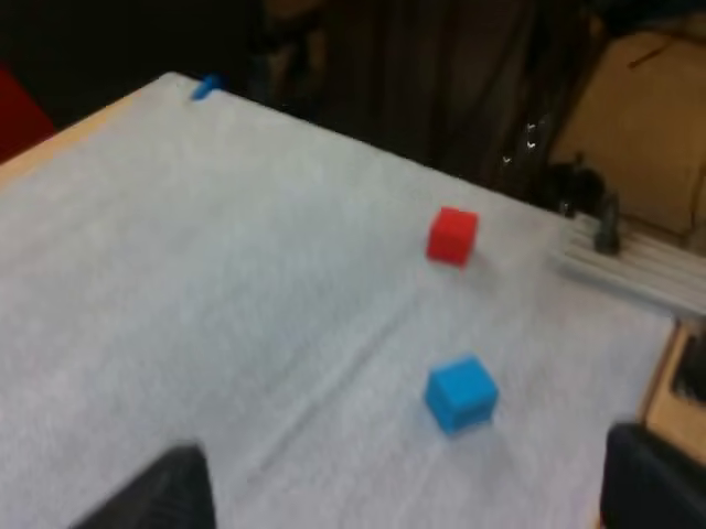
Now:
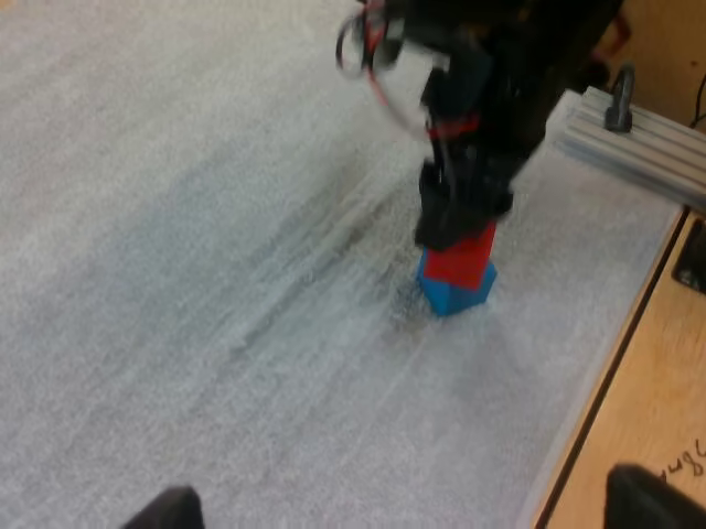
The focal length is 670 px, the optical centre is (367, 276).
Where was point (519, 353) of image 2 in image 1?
[525, 470]
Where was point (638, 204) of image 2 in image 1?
[631, 321]
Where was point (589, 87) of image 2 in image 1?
[578, 213]
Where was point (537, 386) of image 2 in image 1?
[545, 504]
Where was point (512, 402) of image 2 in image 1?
[521, 521]
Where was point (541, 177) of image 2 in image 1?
[537, 298]
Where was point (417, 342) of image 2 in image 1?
[426, 462]
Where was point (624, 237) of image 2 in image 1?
[621, 353]
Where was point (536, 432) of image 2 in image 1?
out of view
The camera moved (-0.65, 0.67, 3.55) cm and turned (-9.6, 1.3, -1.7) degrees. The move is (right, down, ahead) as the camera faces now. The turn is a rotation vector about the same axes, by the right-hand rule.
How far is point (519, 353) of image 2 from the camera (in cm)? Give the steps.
In image 1: (525, 470)
Lens distortion: small
With the camera's turn undone = (525, 470) rotated by (9.6, -1.3, 1.7) degrees = (500, 356)
Parallax in x = 500 - 519 = -19 px
Pixels from centre = 500 - 367 = 133 px
Depth = (focal length * move right - pixels from centre * move ahead) / parallax = (670 * (-0.65) - 133 * 3.55) / (-19) = (-435.5 - 472.15) / (-19) = -907.65 / (-19) = 47.8 cm
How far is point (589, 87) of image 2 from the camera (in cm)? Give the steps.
In image 1: (578, 213)
Lens distortion: small
With the camera's turn undone = (578, 213) rotated by (9.6, -1.3, 1.7) degrees = (571, 104)
Parallax in x = 571 - 589 = -18 px
Pixels from centre = 571 - 367 = 204 px
Depth = (focal length * move right - pixels from centre * move ahead) / parallax = (670 * (-0.65) - 204 * 3.55) / (-18) = (-435.5 - 724.2) / (-18) = -1159.7 / (-18) = 64.4 cm
